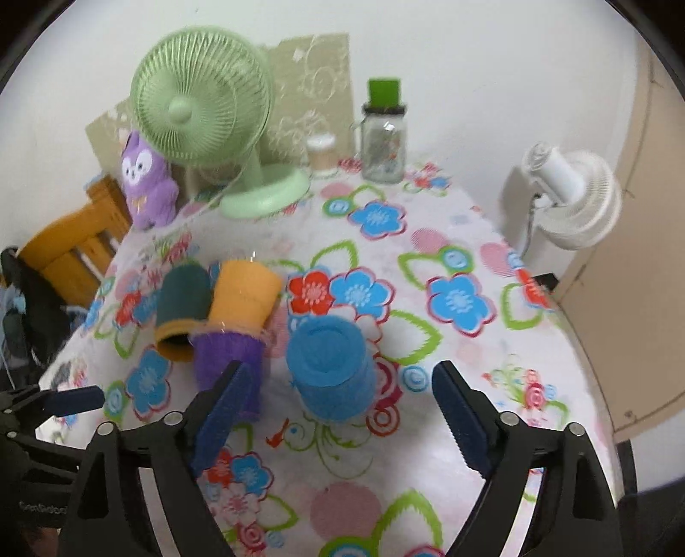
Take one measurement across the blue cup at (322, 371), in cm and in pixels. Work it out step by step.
Real size ≈ 5.1 cm
Edge pixels: (294, 383), (368, 352)
Size in the image = √((368 − 294)² + (383 − 352)²) = 80 px
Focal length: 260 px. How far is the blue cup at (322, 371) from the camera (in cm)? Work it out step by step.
Distance = focal length × real size / size in the image = 260 × 5.1 / 80 = 16.6 cm
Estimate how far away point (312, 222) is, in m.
0.38
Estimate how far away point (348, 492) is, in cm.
17.0
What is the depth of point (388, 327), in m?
0.26
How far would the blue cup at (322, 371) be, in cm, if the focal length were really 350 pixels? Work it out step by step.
Distance = focal length × real size / size in the image = 350 × 5.1 / 80 = 22.3 cm
